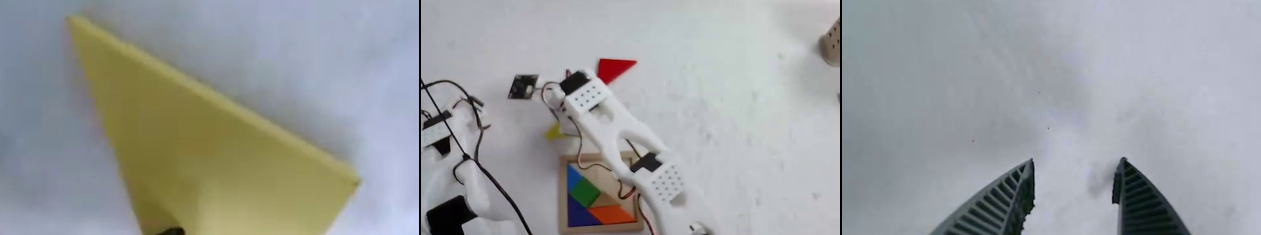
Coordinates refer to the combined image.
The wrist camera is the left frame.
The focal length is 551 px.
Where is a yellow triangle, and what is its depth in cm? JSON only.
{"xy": [211, 181], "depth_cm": 11.7}
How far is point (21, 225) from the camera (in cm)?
12.1
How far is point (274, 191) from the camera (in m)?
0.119
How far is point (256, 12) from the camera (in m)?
0.106
